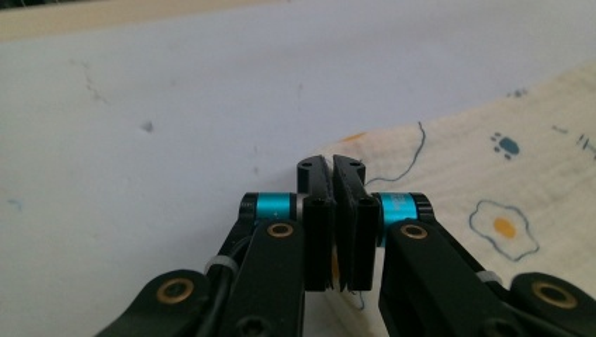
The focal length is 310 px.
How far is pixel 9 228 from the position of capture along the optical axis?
118 millimetres

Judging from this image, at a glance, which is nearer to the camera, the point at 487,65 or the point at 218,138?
the point at 218,138

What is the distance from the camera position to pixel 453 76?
19.8 centimetres

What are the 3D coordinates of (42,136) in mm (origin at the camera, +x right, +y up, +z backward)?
(-121, 15, -143)

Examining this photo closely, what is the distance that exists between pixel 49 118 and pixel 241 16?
13.4 centimetres

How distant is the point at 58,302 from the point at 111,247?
0.90 inches

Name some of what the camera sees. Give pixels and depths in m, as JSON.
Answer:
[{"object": "cloth", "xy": [450, 174], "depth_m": 0.152}]

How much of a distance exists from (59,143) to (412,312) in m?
0.16

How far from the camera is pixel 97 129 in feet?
0.49

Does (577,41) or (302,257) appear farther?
(577,41)

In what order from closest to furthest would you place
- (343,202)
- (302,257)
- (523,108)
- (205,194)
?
(302,257), (343,202), (205,194), (523,108)

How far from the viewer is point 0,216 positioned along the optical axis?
0.394 ft

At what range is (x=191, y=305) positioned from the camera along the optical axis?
50 mm

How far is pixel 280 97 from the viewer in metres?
0.17

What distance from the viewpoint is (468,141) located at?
16.6 centimetres

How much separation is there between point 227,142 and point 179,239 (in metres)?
0.05

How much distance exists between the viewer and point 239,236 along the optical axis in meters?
0.08

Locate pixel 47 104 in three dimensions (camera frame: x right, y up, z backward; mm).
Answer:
(-128, 33, -154)
